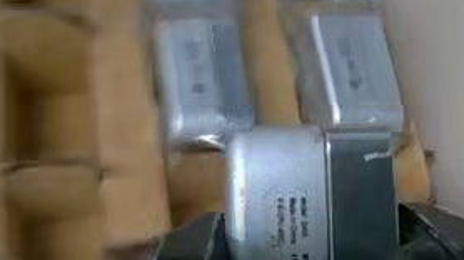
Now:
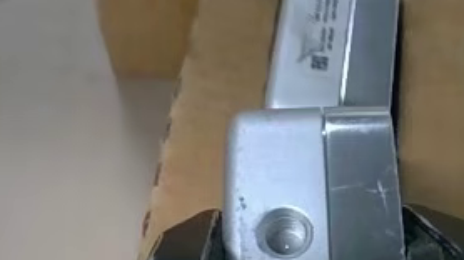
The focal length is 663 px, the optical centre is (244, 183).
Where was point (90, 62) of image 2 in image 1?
out of view
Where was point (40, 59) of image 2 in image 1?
out of view
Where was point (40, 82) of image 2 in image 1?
out of view
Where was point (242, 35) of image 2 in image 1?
out of view
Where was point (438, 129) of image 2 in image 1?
out of view
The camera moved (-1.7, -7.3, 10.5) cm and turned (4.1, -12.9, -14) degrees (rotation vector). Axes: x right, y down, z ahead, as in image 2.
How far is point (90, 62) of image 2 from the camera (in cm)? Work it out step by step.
Same point in image 1: out of view, so can't triangulate
Estimated depth ≈ 16.9 cm
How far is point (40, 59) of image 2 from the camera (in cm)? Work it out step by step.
Same point in image 1: out of view, so can't triangulate
Estimated depth ≈ 16.8 cm
